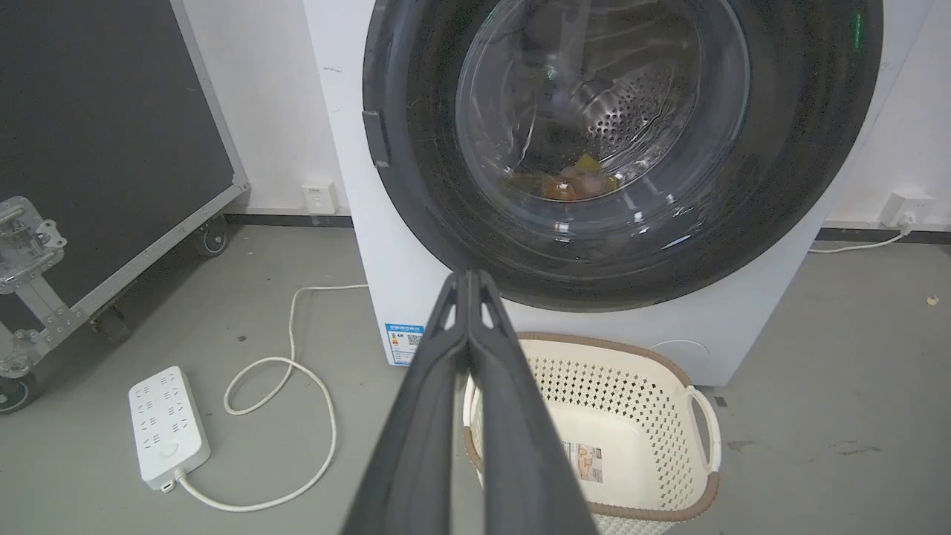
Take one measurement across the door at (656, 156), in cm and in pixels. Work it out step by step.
Physical span ≈ 48.5 cm
Edges: (372, 156), (846, 156)
Span in the image = 846 - 372 = 474 px
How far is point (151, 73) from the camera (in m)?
0.788
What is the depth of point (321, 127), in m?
1.006
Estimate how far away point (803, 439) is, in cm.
56.8
